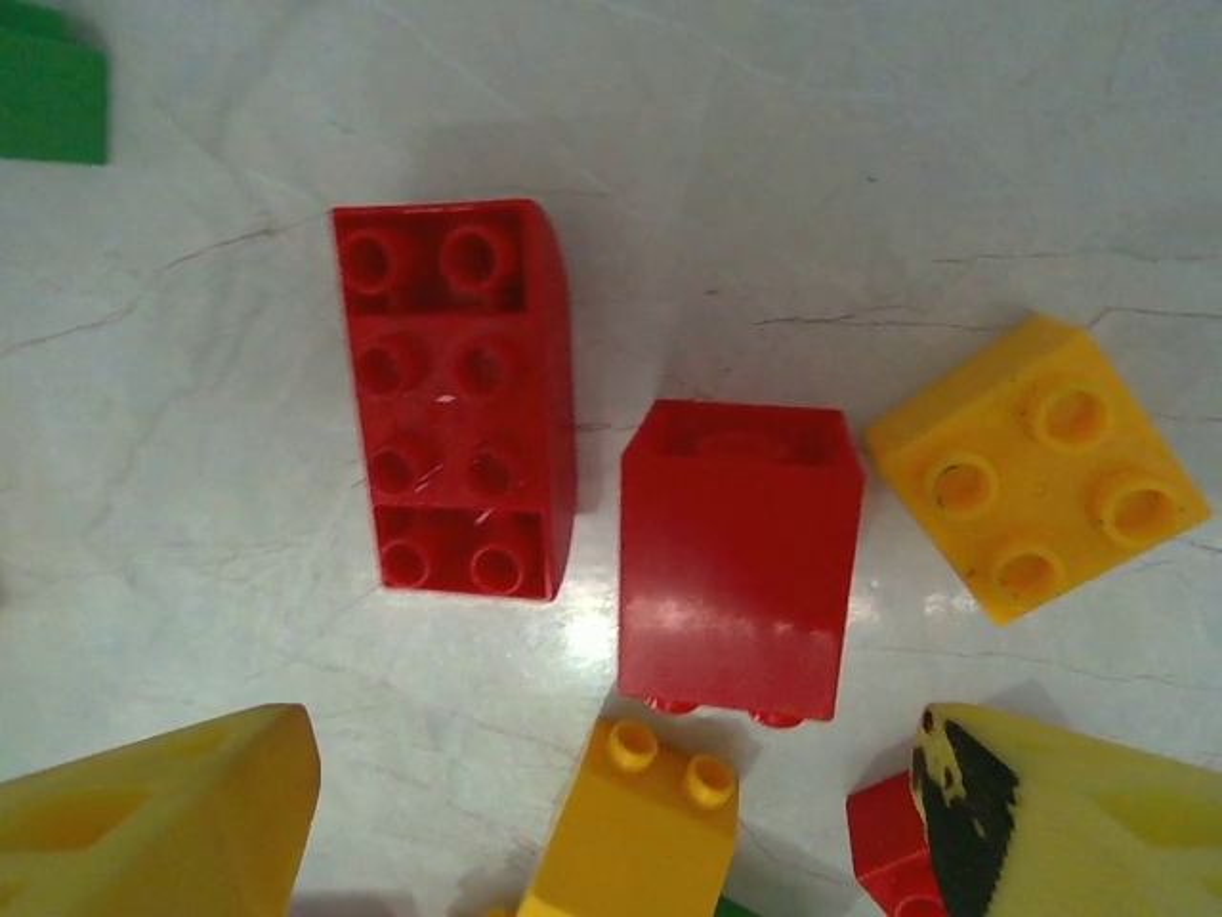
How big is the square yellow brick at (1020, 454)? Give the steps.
True span ≈ 3.5 cm
Edges: (959, 368), (1103, 572)
Span in pixels = √((1103 − 959)² + (572 − 368)²) = 250 px
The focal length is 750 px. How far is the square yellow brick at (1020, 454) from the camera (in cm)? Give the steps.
Depth = focal length × true span / span in pixels = 750 × 3.5 / 250 = 10.5 cm
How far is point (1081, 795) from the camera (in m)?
0.07
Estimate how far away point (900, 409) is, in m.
0.12
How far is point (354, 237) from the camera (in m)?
0.11
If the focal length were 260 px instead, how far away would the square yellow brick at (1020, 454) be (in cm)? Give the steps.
Depth = focal length × true span / span in pixels = 260 × 3.5 / 250 = 3.6 cm
